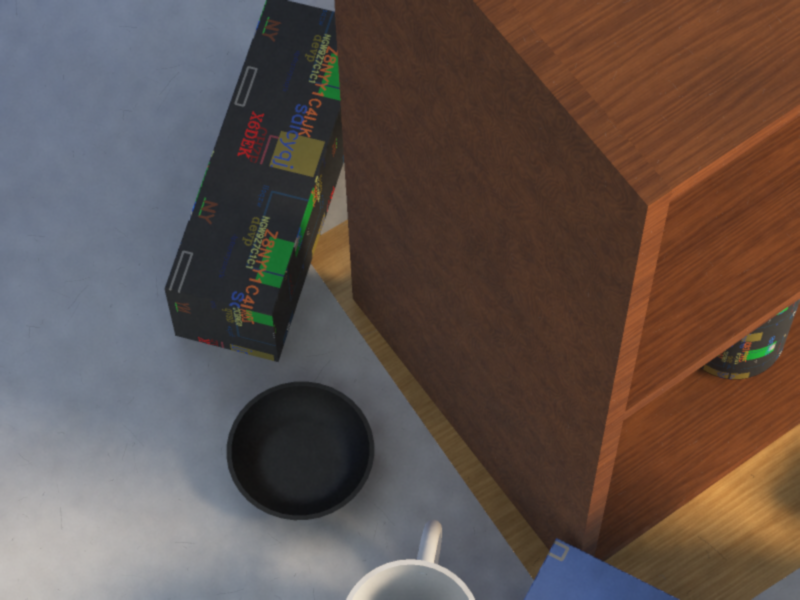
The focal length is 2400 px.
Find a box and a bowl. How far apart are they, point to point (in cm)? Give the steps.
Box: at (263, 189), depth ~ 146.9 cm
Bowl: at (300, 450), depth ~ 147.2 cm
Difference across the image ~ 16.2 cm
Depth difference = 147.2 - 146.9 = 0.3 cm
Distance = sqrt(difference across the image**2 + depth difference**2) = sqrt(16.2**2 + 0.3**2) = 16.2 cm
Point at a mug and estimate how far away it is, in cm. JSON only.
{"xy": [414, 576], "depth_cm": 137.2}
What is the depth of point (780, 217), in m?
1.251
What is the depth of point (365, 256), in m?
1.428
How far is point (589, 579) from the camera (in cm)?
136.6
